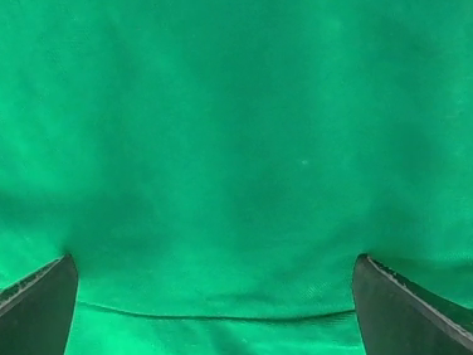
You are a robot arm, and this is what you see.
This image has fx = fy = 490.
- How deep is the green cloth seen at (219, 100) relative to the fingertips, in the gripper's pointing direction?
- 1.0 in
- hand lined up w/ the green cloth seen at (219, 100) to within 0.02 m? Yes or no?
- no
